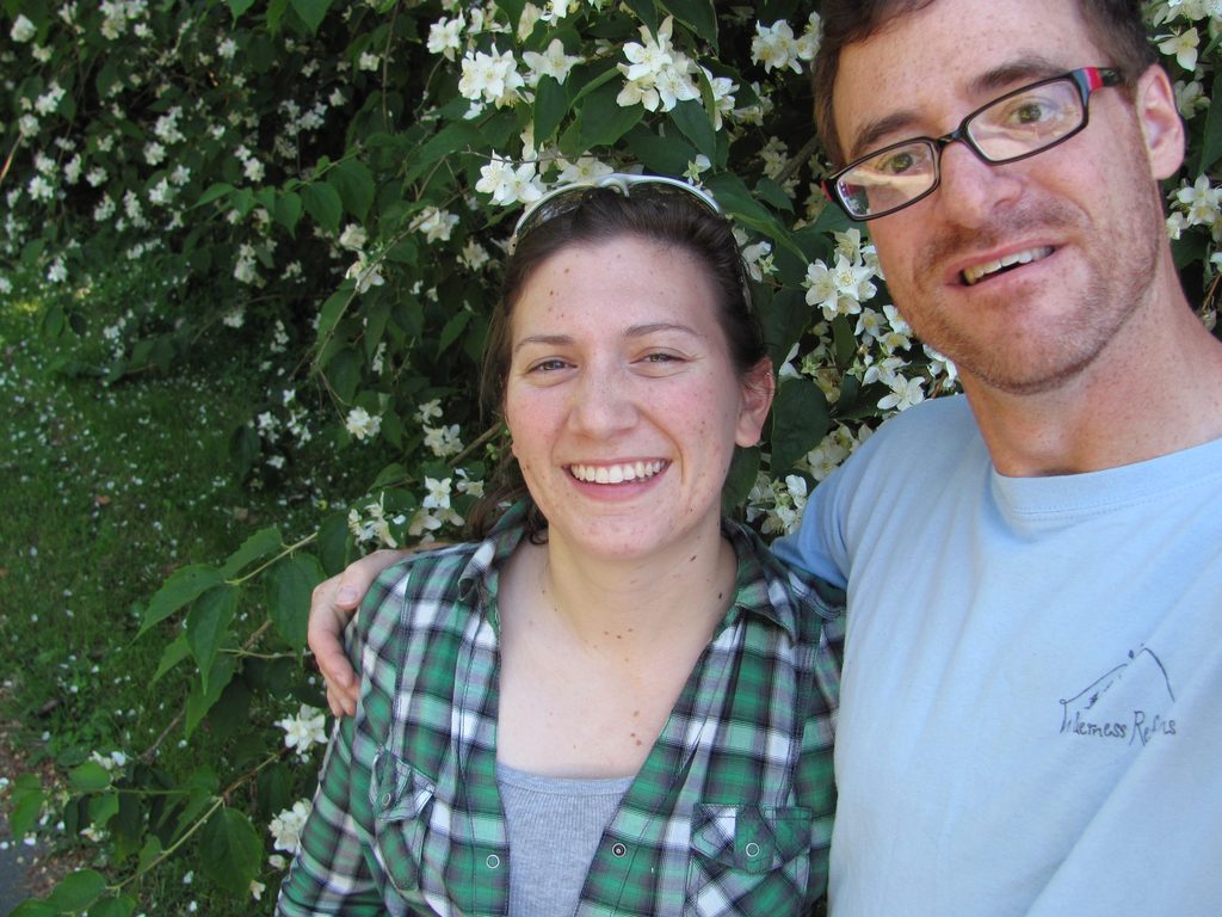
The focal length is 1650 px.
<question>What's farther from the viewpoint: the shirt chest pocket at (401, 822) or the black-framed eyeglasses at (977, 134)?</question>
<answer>The shirt chest pocket.</answer>
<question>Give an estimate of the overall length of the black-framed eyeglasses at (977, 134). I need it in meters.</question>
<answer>0.147 m.</answer>
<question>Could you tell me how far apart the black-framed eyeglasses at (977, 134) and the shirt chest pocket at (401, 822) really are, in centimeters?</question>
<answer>47.9 cm.</answer>
